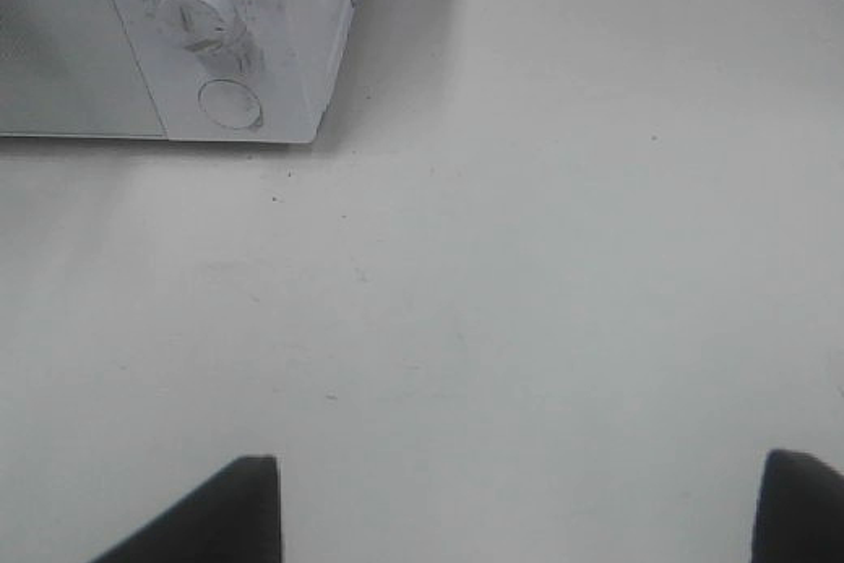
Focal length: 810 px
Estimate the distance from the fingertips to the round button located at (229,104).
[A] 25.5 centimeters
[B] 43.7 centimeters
B
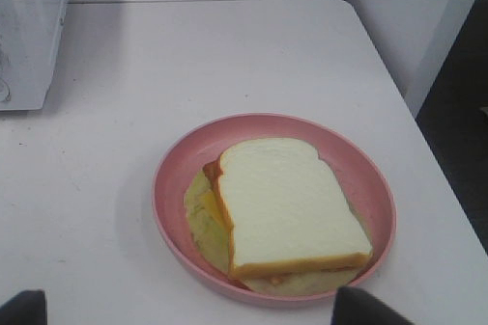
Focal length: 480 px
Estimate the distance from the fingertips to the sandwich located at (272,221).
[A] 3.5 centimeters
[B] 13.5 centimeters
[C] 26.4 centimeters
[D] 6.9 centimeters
C
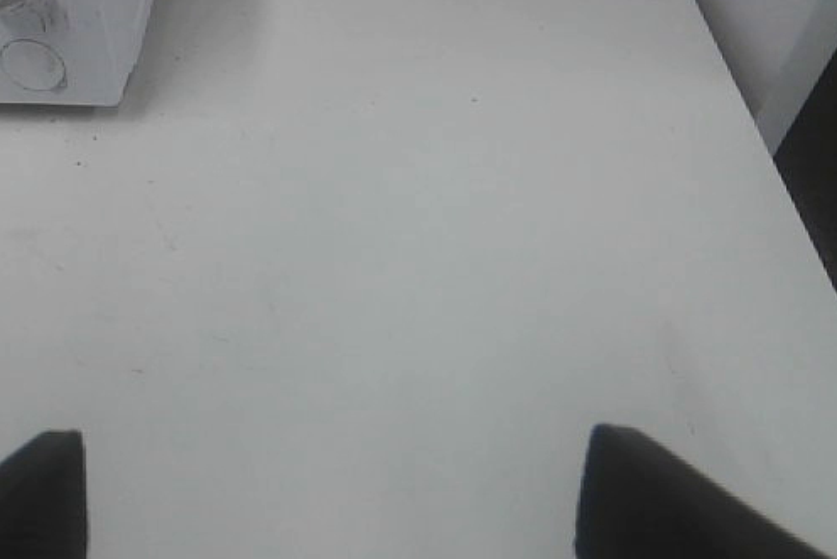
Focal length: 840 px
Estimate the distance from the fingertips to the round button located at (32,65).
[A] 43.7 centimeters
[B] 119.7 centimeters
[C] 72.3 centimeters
A
